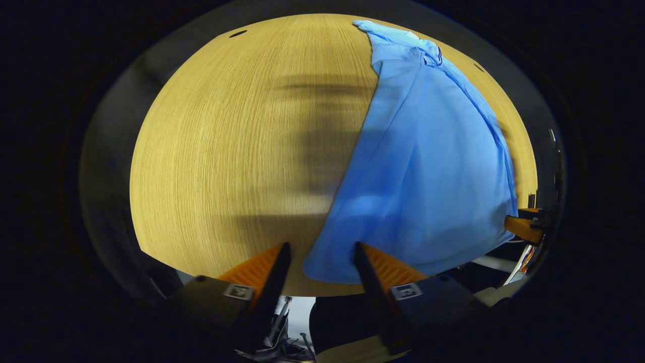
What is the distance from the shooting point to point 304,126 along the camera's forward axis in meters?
0.151

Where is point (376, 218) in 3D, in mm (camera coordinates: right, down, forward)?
(51, 35, 145)

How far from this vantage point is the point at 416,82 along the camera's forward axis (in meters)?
0.146

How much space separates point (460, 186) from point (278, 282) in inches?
8.89

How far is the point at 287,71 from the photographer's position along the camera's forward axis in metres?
0.153

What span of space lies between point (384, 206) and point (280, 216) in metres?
0.101

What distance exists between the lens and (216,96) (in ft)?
0.496

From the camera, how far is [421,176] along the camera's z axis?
0.482 feet

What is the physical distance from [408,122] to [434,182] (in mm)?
81

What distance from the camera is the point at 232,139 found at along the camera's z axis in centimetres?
15.0

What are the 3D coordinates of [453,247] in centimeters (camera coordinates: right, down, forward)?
(16.6, 8.9, 14.0)

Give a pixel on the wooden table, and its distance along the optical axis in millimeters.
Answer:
(227, 152), 149 millimeters

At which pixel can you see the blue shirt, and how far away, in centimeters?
[424, 171], 14.7 centimeters

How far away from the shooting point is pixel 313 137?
151 millimetres

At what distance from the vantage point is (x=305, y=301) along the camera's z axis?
81.0cm

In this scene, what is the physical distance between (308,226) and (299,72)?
0.207 meters
